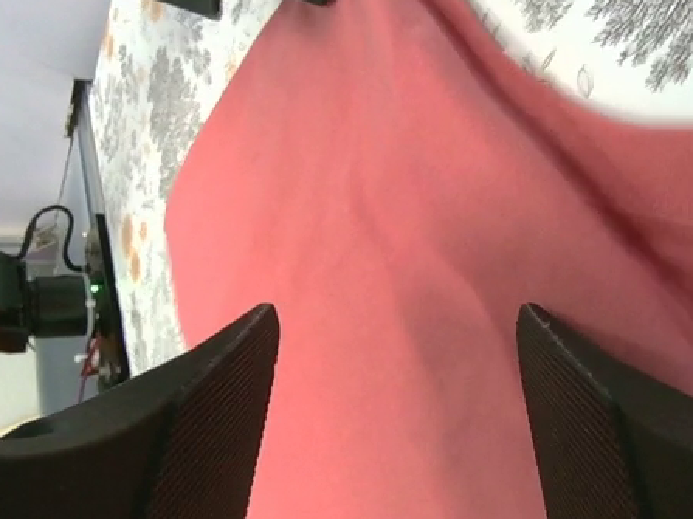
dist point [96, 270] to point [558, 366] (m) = 0.606
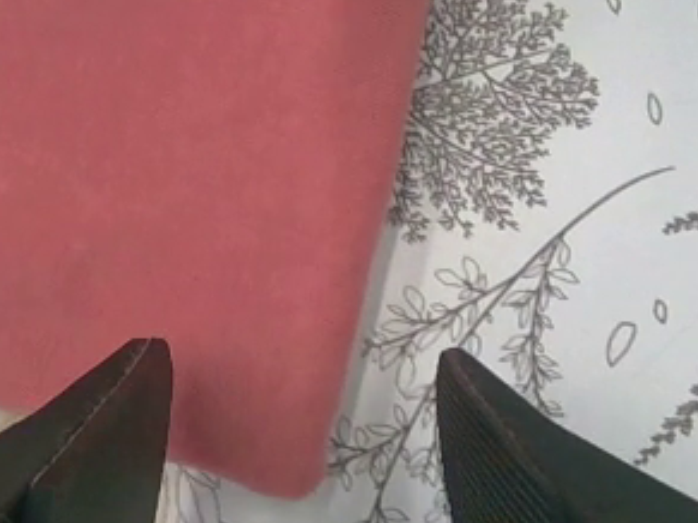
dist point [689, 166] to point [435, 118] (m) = 0.047
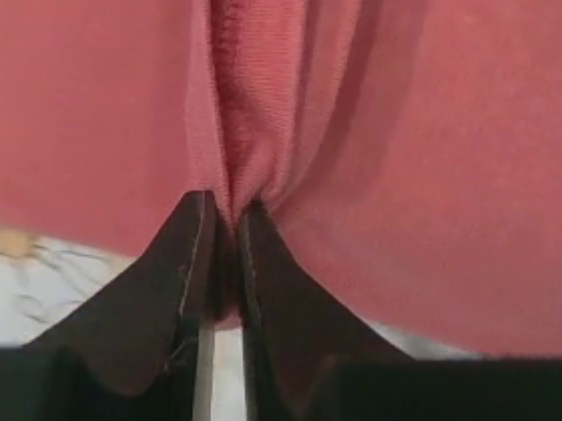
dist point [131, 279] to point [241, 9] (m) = 0.077
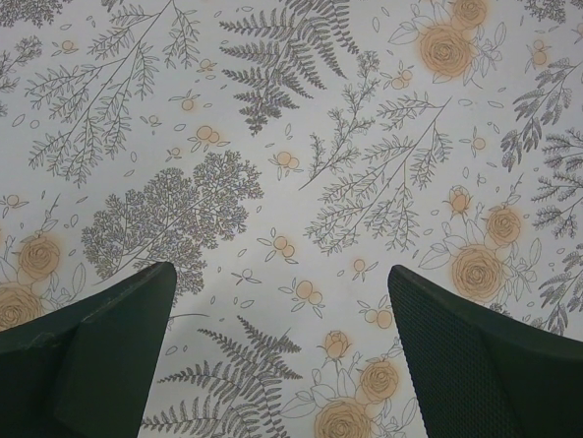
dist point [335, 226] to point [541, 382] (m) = 0.217
